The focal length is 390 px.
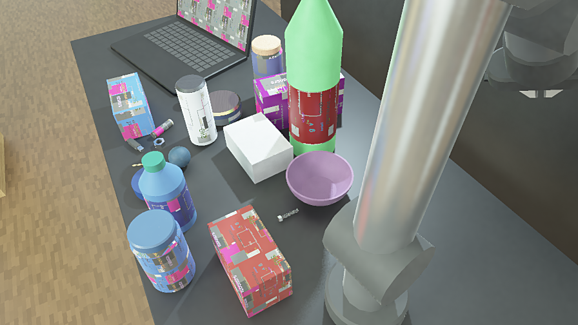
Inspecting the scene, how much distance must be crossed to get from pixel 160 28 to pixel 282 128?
543 millimetres

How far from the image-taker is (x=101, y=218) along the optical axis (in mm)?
1490

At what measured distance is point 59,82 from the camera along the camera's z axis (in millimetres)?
2149

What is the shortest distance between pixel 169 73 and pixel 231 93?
0.202 metres

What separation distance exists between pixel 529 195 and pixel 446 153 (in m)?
0.517

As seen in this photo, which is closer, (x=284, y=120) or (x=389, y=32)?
(x=284, y=120)

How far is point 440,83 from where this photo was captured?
25.9 cm

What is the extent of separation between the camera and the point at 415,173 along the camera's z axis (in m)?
0.315

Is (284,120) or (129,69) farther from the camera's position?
(129,69)

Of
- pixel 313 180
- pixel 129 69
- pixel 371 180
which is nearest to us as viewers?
pixel 371 180

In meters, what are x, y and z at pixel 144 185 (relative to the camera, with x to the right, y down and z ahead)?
(-0.205, 0.033, 0.552)

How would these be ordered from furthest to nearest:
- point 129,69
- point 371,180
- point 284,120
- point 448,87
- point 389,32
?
point 129,69 → point 389,32 → point 284,120 → point 371,180 → point 448,87

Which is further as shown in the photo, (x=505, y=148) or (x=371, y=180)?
(x=505, y=148)

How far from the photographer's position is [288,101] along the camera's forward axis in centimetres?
66.5

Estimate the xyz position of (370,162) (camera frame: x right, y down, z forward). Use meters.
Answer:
(0.073, 0.000, 0.346)

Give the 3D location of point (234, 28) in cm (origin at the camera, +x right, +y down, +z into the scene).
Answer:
(-13.5, -33.4, 96.6)

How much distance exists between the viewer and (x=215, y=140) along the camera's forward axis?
2.514ft

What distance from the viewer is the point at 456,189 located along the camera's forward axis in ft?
2.182

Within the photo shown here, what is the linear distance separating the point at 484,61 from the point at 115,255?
1400 mm

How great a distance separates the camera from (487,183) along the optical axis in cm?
79.3

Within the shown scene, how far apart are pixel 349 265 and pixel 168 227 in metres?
0.227

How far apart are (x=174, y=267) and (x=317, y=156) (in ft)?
0.996

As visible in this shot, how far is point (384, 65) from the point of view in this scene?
0.948m
